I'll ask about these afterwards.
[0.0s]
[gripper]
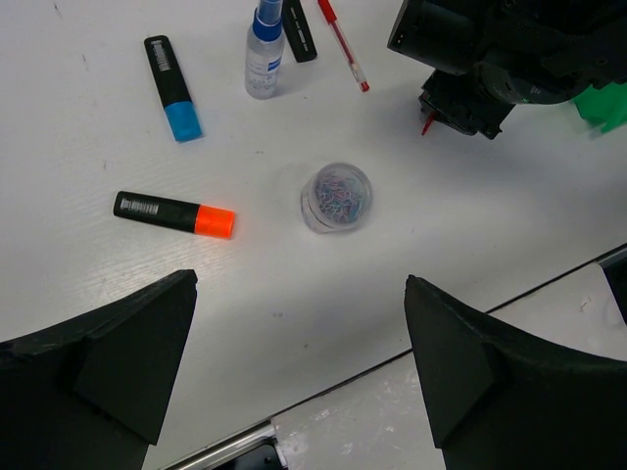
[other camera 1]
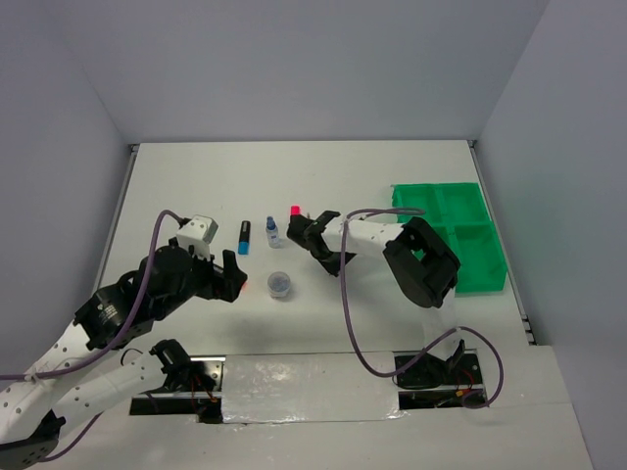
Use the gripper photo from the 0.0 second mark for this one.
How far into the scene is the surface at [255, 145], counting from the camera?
around 15.0 inches
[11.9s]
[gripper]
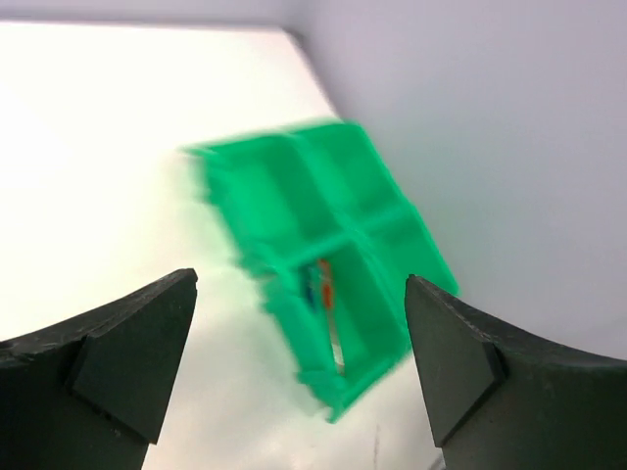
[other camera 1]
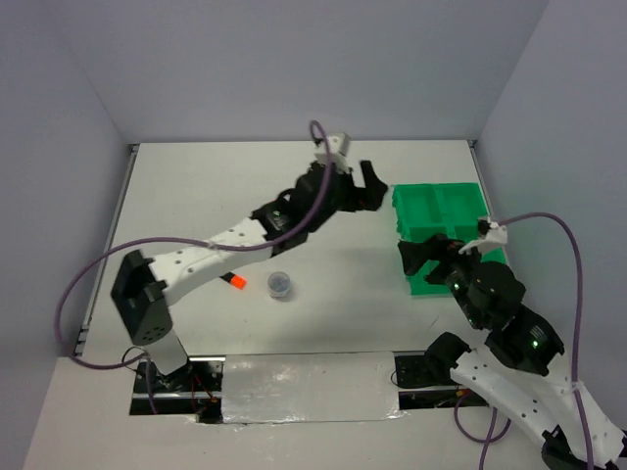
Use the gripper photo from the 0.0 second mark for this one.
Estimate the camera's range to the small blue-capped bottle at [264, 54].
around 12.4 inches
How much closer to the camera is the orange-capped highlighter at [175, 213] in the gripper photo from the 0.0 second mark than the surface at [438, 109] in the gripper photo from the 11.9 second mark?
9.3 inches
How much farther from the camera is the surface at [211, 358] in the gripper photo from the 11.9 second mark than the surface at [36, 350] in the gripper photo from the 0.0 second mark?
13.1 inches
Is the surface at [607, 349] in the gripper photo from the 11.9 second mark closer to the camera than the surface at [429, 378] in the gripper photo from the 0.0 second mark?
no
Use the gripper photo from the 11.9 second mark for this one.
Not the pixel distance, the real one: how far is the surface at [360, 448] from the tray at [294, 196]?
around 12.7 inches
